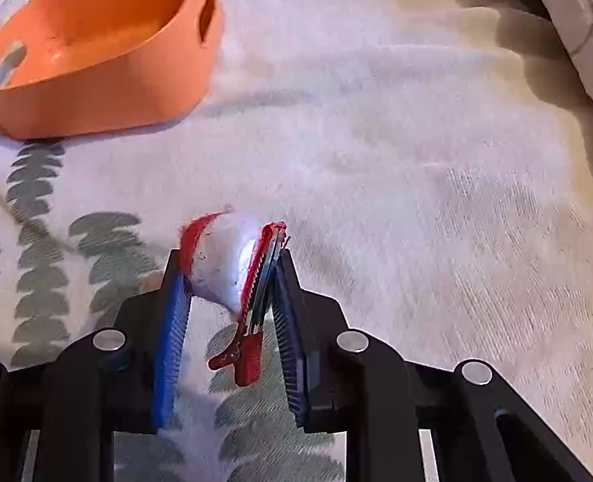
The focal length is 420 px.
What's the camera's distance to the point at x=251, y=402?
around 0.169 m
Need depth of the point at x=424, y=412 from the camera.
around 0.071 m
Distance of the point at x=546, y=37 from the lens?
around 0.242 m
Could you work out the distance between the point at x=424, y=412 and the point at x=298, y=11?
around 0.309 m
